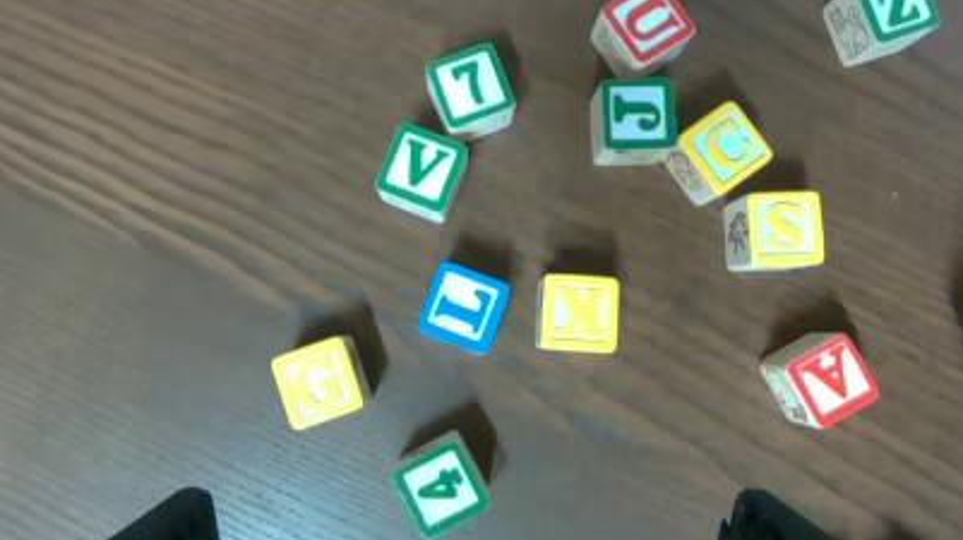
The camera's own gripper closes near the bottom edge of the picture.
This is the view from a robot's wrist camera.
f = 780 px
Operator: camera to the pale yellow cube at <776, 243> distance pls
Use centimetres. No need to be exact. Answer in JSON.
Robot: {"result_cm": 32}
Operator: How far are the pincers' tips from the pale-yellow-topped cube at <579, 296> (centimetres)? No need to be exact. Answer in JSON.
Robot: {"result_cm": 22}
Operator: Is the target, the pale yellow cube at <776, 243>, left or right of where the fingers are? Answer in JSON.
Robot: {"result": "right"}
